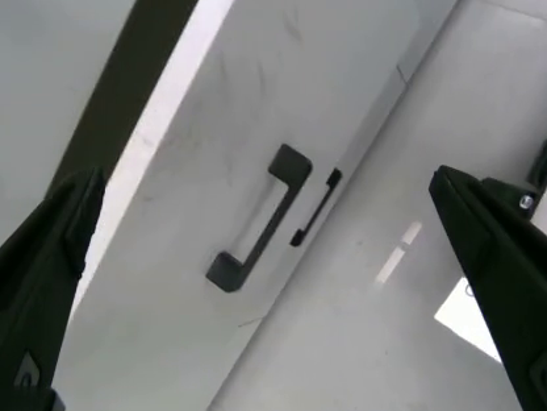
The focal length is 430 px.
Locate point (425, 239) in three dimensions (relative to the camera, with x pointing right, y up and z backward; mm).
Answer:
(223, -49, -646)

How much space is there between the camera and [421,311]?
2.092 feet

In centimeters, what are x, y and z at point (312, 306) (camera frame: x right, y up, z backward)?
(6.2, -16.4, -70.2)

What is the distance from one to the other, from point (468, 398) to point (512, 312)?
0.603m

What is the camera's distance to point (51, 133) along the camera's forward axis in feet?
0.617

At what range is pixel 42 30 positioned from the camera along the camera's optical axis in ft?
0.536

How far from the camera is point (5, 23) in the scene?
15.2 cm

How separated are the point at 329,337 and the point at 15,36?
627 millimetres

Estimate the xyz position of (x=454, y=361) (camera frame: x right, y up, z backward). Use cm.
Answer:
(25.3, -21.9, -61.3)

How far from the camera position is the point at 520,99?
0.612 meters

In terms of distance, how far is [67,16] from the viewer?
0.168 m

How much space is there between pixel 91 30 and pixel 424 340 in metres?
0.606

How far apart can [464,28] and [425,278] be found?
34.0 centimetres

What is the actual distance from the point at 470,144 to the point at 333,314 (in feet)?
1.069

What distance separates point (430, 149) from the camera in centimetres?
65.1

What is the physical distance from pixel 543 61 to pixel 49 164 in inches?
25.62

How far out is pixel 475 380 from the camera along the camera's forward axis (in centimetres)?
60.7

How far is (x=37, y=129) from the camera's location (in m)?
0.182
